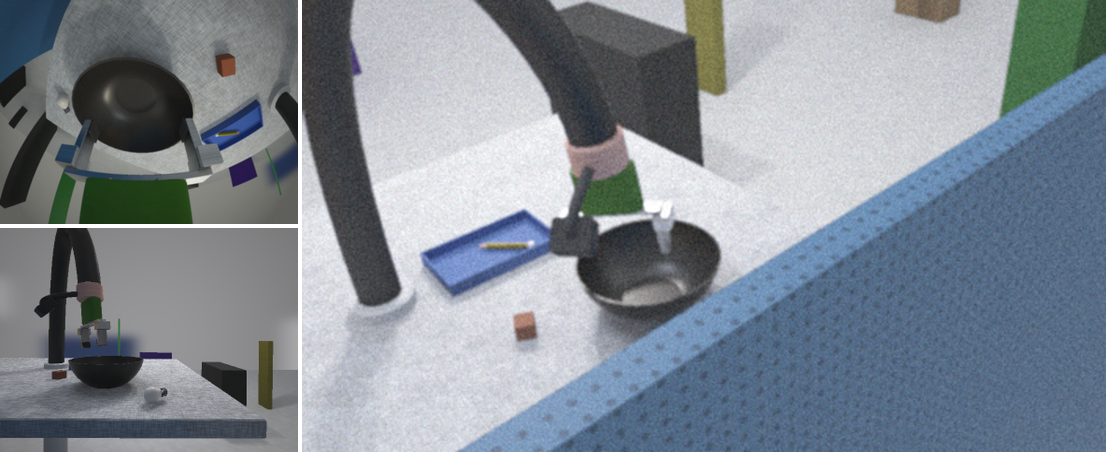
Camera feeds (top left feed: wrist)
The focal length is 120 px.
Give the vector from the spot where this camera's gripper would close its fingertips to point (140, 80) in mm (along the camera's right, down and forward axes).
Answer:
(-2, -70, 67)

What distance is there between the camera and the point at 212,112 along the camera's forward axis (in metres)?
0.233

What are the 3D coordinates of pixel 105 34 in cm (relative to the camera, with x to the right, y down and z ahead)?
(-6.7, -11.9, 14.5)

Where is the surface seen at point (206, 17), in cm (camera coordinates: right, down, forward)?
(8.3, -13.5, 11.6)

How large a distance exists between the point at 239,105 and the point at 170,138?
0.179m

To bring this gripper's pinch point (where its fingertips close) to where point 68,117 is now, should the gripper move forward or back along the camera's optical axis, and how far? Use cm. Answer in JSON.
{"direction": "forward", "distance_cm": 15.7}

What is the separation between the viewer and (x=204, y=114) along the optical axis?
9.47 inches

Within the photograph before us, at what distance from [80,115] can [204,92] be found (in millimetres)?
231

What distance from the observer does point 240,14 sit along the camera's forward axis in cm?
9.7

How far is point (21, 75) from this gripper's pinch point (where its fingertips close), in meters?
1.905

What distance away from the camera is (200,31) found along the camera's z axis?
0.434ft

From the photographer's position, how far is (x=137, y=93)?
21.3 centimetres

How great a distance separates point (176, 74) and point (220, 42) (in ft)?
0.310

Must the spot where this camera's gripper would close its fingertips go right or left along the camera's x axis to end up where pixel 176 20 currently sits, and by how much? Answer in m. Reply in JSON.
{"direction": "right", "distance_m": 0.050}

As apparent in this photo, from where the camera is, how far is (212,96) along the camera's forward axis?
207 millimetres

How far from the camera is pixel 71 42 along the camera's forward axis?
5.87 inches

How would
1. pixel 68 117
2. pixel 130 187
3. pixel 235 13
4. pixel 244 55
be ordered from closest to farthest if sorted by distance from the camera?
1. pixel 130 187
2. pixel 235 13
3. pixel 244 55
4. pixel 68 117

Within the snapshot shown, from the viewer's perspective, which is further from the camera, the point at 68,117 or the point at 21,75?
the point at 21,75

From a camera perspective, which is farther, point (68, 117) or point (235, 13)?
point (68, 117)

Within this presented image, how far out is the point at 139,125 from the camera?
0.254m

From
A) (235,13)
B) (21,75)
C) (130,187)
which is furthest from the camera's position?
(21,75)

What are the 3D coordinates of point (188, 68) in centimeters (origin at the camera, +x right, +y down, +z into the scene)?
(6.4, -7.1, 17.6)

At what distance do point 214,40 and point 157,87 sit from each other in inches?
4.91

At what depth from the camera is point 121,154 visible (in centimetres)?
39.6

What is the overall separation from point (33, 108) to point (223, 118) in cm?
252.0

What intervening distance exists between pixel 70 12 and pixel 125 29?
0.107m

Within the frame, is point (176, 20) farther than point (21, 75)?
No
